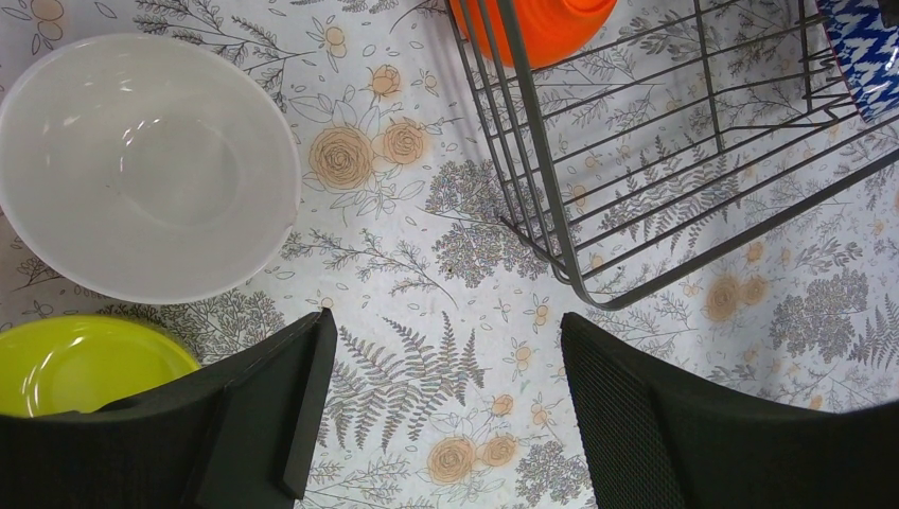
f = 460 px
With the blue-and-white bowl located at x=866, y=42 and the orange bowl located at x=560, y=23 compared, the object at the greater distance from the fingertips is the blue-and-white bowl.
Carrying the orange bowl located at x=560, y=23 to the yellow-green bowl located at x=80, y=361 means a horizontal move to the left in the frame.
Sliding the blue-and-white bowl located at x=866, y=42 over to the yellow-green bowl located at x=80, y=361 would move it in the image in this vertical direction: down.
